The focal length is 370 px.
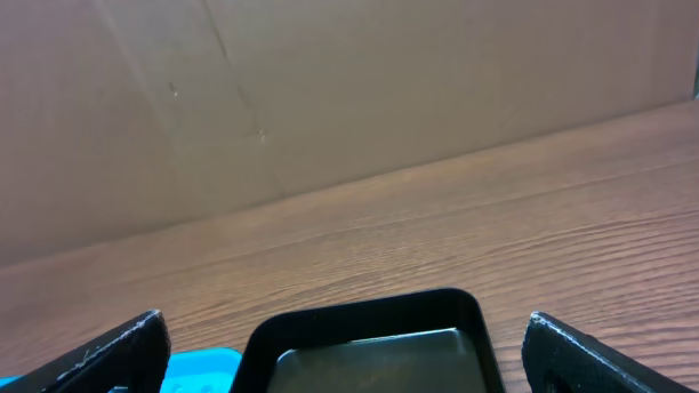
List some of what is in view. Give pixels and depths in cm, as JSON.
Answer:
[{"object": "black tray", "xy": [370, 317], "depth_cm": 31.2}]

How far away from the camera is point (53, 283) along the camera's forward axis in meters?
0.614

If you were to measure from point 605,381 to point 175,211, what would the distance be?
2.356 ft

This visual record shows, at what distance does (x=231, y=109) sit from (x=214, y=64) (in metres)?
0.070

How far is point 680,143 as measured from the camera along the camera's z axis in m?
0.470

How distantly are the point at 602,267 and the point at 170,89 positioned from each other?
0.603 m

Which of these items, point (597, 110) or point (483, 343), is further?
point (597, 110)

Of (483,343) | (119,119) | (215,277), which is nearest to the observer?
(483,343)

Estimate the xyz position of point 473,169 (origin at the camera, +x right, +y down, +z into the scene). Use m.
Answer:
(0.187, -0.041, 0.563)

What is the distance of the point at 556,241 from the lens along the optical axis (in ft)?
1.223

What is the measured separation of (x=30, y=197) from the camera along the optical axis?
0.686 metres

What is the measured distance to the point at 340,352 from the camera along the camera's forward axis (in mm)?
319

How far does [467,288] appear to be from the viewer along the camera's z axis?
0.350m

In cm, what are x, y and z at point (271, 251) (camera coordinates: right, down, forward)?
(-10.8, 7.7, 51.1)

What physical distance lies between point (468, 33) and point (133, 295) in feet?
1.965

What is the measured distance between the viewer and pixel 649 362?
24.6cm

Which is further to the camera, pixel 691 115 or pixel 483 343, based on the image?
pixel 691 115

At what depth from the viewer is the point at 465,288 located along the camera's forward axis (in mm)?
351
